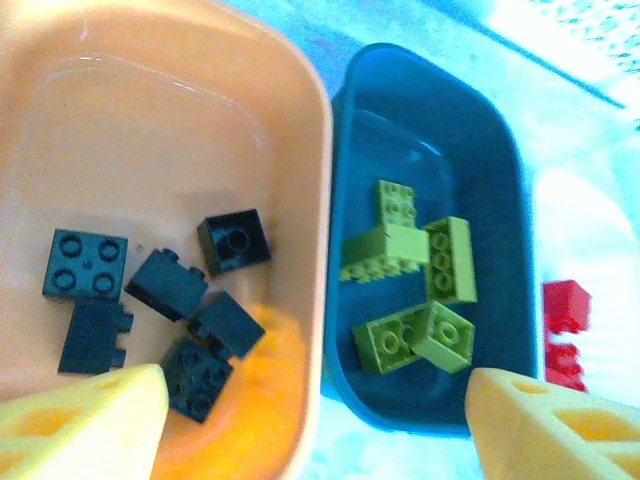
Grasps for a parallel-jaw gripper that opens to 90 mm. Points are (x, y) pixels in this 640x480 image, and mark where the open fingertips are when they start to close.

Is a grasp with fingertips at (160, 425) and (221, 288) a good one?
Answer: Yes

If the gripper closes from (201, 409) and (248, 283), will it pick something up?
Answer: No

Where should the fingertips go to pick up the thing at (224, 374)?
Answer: [[103, 398], [184, 246]]

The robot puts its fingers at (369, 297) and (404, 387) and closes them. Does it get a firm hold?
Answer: No

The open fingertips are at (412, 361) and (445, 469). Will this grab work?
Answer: No

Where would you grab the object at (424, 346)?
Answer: [[403, 292], [431, 389]]

